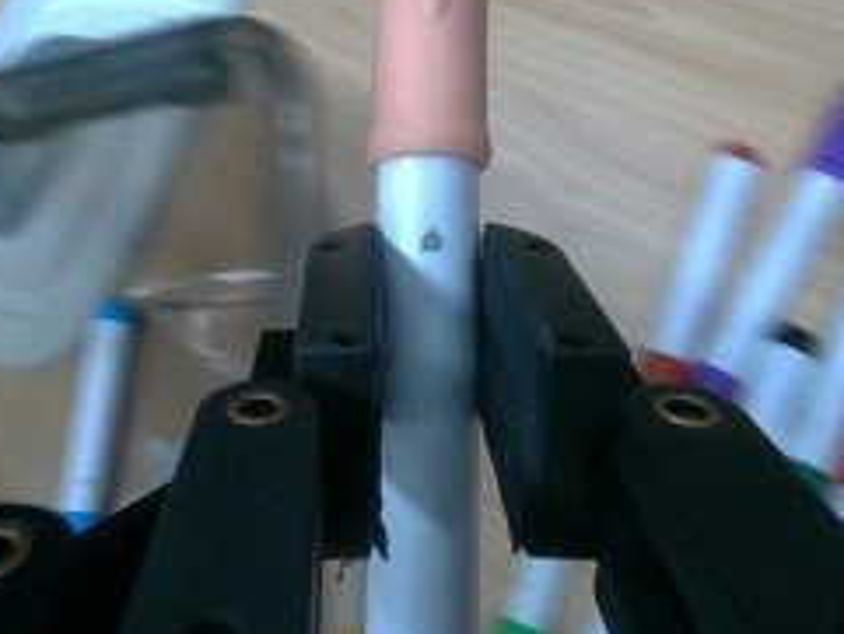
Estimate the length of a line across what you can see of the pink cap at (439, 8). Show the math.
Physical size ≈ 1.5 cm
Edge pixels: (379, 8), (485, 8)
Apparent size = 485 - 379 = 106 px
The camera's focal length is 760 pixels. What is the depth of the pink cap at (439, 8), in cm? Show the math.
Distance = focal length × physical size / apparent size = 760 × 1.5 / 106 = 10.8 cm
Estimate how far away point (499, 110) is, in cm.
33.5
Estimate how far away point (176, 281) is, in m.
0.350
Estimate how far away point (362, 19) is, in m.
0.384
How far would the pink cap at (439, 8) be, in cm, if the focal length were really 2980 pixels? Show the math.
Distance = focal length × physical size / apparent size = 2980 × 1.5 / 106 = 42.2 cm
